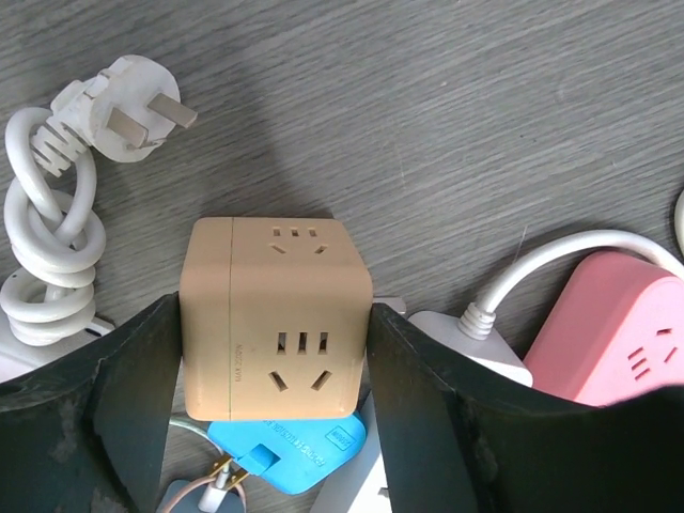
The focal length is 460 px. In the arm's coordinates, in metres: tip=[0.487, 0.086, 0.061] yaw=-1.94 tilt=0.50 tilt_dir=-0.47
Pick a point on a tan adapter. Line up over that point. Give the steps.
Tan adapter: pixel (277, 288)
Where the gripper would land: (275, 310)
Gap right in the image: about 0.000 m
Gap up in the image: about 0.013 m
Image right, in the arm's axes = (cos(yaw), sin(yaw)) = (cos(-1.94), sin(-1.94)) = (-0.361, -0.933)
Image up, in the arm's axes = (-sin(yaw), cos(yaw)) = (0.933, -0.361)
Move = gap right * image right + gap up * image up = 0.000 * (-0.361, -0.933) + 0.013 * (0.933, -0.361) = (0.012, -0.005) m
Goal = tip + move = (0.487, 0.086) + (0.012, -0.005) = (0.499, 0.081) m
Length of the move = sqrt(0.012^2 + (-0.005)^2) = 0.013 m
Lined up already (within 0.02 m)? 0.013 < 0.02, so yes
